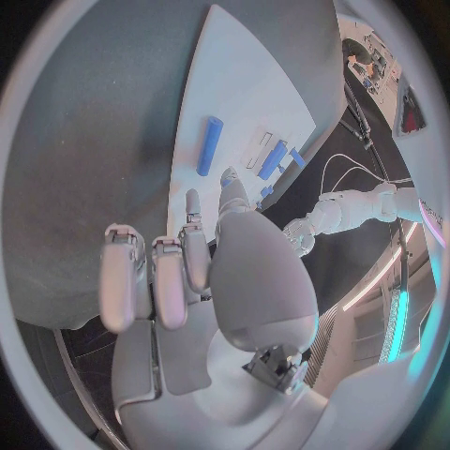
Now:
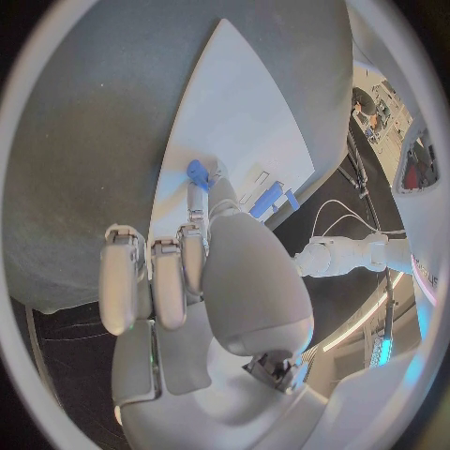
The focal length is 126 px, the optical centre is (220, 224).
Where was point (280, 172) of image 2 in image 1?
[283, 132]
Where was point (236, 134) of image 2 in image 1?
[237, 106]
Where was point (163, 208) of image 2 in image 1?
[179, 191]
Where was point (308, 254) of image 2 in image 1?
[319, 212]
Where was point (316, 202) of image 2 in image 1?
[321, 159]
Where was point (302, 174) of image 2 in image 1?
[304, 132]
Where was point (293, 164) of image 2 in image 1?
[294, 123]
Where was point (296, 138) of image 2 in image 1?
[293, 97]
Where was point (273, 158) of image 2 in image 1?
[274, 122]
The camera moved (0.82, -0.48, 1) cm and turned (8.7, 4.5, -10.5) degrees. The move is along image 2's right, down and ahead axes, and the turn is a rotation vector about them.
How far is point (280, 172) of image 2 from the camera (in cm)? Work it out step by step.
Same point in image 1: (283, 132)
Lens distortion: too large to triangulate
Estimated depth ≈ 19.9 cm
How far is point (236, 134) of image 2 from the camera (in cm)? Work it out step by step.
Same point in image 1: (237, 106)
Lens distortion: too large to triangulate
Estimated depth ≈ 10.2 cm
